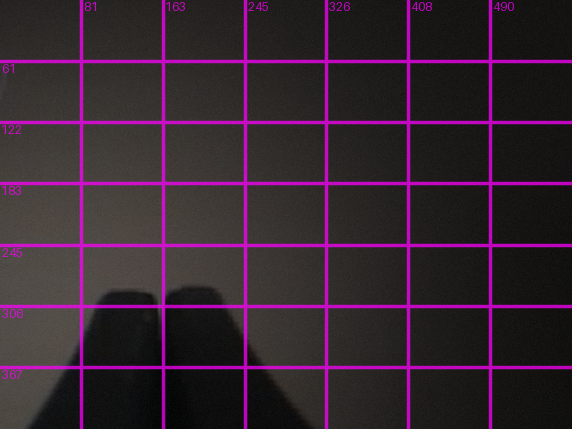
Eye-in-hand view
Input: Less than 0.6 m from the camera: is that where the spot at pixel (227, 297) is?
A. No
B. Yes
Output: B
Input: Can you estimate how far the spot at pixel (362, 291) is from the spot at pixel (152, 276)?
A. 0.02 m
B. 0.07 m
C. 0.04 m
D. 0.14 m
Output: B
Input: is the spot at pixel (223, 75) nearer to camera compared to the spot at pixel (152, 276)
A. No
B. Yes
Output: A
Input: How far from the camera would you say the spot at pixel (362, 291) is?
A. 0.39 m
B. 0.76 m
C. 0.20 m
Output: A
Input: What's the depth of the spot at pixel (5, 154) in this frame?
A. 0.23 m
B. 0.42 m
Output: B
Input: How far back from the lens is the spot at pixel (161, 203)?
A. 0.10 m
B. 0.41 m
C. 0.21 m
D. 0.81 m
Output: B
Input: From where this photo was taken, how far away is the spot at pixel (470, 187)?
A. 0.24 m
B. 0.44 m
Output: B
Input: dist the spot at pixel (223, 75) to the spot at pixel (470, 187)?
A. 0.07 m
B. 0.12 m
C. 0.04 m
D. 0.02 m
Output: B
